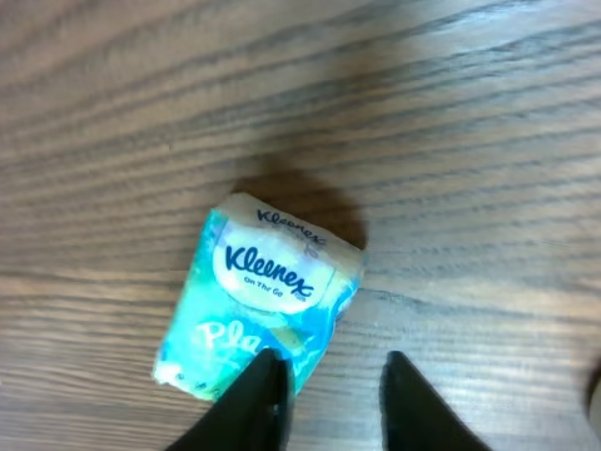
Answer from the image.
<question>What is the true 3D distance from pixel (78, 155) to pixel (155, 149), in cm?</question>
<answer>A string stretched from pixel (78, 155) to pixel (155, 149) would measure 3.2 cm.</answer>
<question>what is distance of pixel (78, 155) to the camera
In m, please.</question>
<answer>The distance between the lens and pixel (78, 155) is 0.159 m.</answer>
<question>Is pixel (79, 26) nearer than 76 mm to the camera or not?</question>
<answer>no</answer>
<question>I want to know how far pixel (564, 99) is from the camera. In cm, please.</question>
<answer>The depth of pixel (564, 99) is 11.6 cm.</answer>
